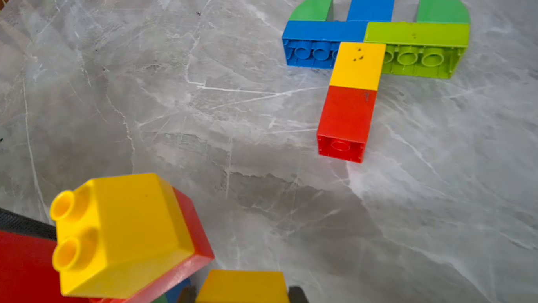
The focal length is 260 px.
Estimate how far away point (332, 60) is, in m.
0.230
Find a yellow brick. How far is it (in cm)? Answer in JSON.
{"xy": [123, 237], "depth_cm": 8.1}
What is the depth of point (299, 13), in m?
0.227
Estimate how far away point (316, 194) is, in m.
0.193
